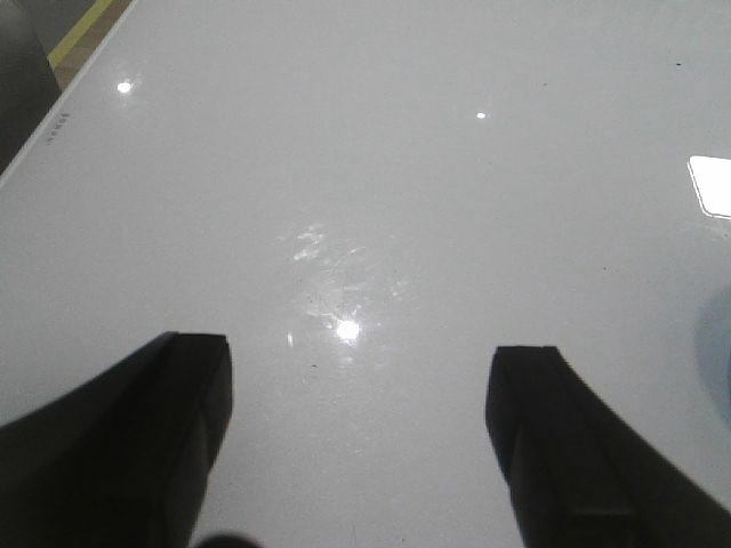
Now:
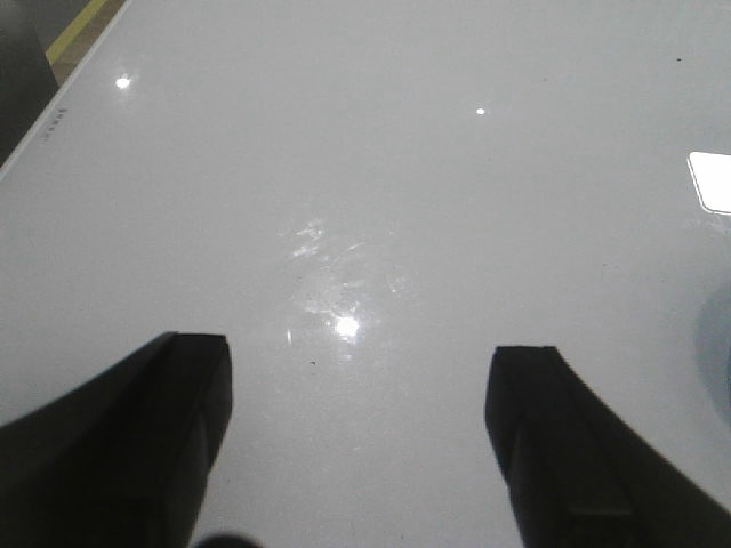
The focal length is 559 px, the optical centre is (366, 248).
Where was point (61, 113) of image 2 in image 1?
[63, 118]
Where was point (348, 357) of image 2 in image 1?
[350, 360]
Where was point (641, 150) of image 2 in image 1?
[640, 153]
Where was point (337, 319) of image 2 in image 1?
[338, 322]
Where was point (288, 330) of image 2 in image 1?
[289, 333]
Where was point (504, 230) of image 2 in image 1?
[504, 233]
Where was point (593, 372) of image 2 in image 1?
[594, 375]
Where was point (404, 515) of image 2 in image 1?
[406, 517]
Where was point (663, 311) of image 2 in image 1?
[663, 313]
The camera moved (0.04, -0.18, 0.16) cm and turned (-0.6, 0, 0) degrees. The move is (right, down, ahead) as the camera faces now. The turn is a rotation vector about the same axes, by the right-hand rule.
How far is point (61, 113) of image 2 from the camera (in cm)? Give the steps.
Match in image 1: (63, 118)
Lens distortion: small
With the camera's turn undone = (63, 118) rotated by (0.6, 0, 0) degrees = (62, 112)
Disparity in x = 62 - 61 = 1 px, too small to triangulate
Estimated depth ≈ 52.2 cm
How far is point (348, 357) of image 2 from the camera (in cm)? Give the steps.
Match in image 1: (350, 360)
Lens distortion: small
With the camera's turn undone = (350, 360) rotated by (0.6, 0, 0) degrees = (350, 354)
Disparity in y = 354 - 357 = -3 px, too small to triangulate
Estimated depth ≈ 37.7 cm
